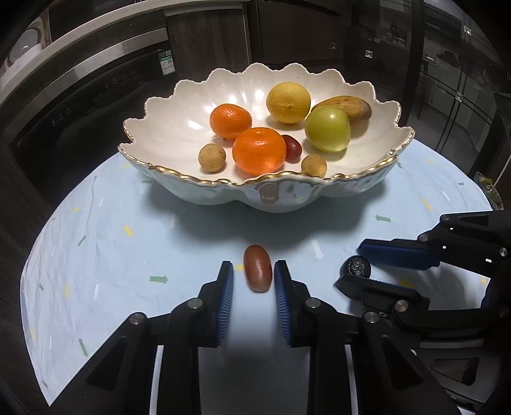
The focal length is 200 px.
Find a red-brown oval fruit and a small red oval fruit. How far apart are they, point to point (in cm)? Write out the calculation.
Red-brown oval fruit: at (256, 258), depth ≈ 12.0 cm
Small red oval fruit: at (293, 149), depth ≈ 17.2 cm
Gap across the image ≈ 9.6 cm
Depth gap = 17.2 − 12.0 = 5.2 cm
Distance = √(gap across the image² + depth gap²) = √(9.6² + 5.2²) = 10.9 cm
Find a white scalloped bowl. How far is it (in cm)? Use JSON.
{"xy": [167, 140], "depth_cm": 19.1}
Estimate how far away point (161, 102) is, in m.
0.20
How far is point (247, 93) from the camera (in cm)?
26.3
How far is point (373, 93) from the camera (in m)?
0.17
